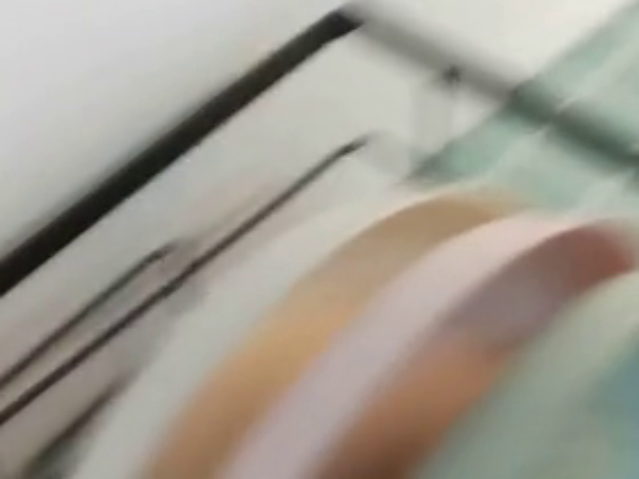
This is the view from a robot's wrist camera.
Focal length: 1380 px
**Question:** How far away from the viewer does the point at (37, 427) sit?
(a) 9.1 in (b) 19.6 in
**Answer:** (b) 19.6 in

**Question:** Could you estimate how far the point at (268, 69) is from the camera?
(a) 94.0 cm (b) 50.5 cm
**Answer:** (b) 50.5 cm

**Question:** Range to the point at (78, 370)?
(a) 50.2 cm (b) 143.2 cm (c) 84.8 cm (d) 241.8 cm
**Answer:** (a) 50.2 cm

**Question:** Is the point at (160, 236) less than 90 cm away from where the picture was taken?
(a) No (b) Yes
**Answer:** (b) Yes

